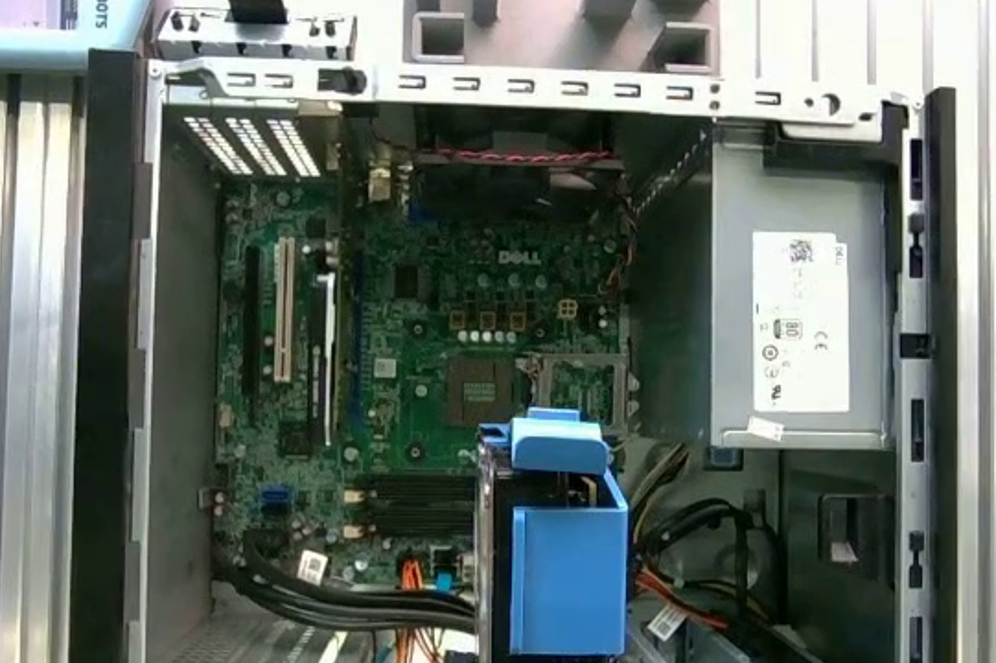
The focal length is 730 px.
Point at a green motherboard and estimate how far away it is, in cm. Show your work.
Pixel: (385, 328)
Endpoints: (220, 377), (626, 390)
Apparent size = √((626 - 220)² + (390 - 377)²) = 406 px
Real size ≈ 24.3 cm
Distance from the camera = focal length × real size / apparent size = 730 × 24.3 / 406 = 43.7 cm
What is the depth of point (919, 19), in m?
0.486
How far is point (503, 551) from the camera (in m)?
0.127
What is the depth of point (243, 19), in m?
0.336
